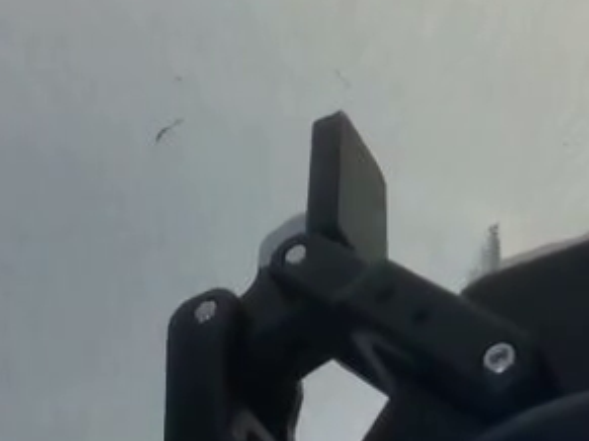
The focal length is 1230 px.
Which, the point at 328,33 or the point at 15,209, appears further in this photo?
the point at 15,209

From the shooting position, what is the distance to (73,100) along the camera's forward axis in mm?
526

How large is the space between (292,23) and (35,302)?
188 mm

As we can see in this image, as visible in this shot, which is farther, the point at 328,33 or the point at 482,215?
the point at 482,215

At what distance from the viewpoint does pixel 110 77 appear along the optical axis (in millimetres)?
521

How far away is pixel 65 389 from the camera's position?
0.622 metres

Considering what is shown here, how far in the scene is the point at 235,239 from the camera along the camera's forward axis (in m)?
0.569

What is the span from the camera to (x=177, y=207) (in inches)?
21.99

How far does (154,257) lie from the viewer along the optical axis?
22.63 inches

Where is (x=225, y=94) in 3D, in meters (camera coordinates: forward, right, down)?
(0.525, -0.029, -0.053)

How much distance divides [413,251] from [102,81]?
0.161 meters

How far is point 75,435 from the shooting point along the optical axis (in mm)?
640

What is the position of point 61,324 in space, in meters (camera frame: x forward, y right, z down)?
(0.598, -0.110, 0.050)

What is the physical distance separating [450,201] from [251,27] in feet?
0.405

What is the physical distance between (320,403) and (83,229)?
0.497ft

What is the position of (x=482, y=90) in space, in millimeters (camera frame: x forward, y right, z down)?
(525, 81, -56)

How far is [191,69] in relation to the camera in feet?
1.700

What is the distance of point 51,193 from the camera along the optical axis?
0.554 m

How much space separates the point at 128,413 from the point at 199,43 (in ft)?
0.698

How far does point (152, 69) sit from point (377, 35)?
0.094 meters
